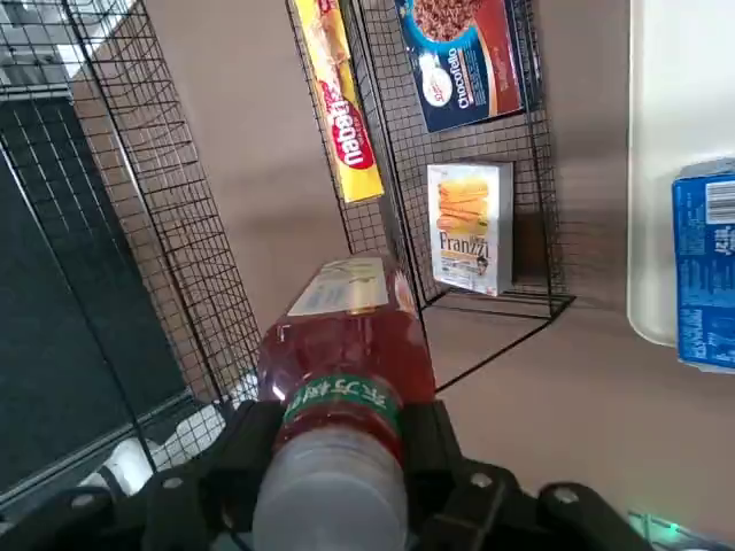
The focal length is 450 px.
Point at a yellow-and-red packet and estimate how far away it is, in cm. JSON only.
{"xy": [323, 28], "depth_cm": 36.2}
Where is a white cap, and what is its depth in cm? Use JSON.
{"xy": [333, 490], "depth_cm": 9.8}
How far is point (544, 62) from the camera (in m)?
0.457
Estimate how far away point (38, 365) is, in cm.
146.8
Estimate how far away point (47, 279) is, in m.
1.466
